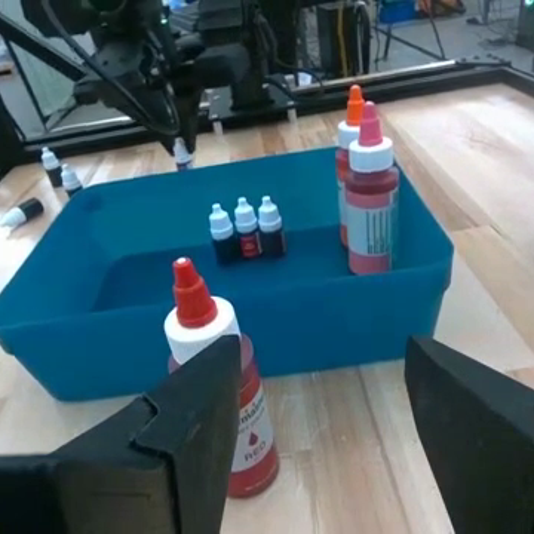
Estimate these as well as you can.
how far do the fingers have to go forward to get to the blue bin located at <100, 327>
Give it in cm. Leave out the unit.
12.1
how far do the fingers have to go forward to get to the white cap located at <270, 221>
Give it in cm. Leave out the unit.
26.3
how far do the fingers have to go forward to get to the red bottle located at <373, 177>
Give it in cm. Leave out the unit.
20.5
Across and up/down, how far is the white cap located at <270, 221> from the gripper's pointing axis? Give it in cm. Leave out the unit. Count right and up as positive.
(-1.4, -4.0)
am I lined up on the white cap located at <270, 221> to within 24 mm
no
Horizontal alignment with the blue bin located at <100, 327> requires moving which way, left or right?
left
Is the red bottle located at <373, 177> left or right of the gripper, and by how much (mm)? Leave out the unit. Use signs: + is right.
50
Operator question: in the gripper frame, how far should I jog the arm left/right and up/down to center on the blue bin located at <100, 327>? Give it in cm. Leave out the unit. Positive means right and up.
(-9.8, -5.6)
